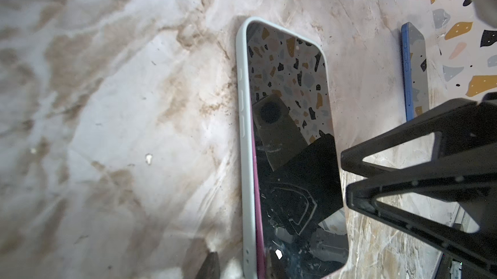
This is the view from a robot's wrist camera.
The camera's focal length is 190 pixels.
gripper tip distance to the phone near (x=293, y=210):
4.3 cm.
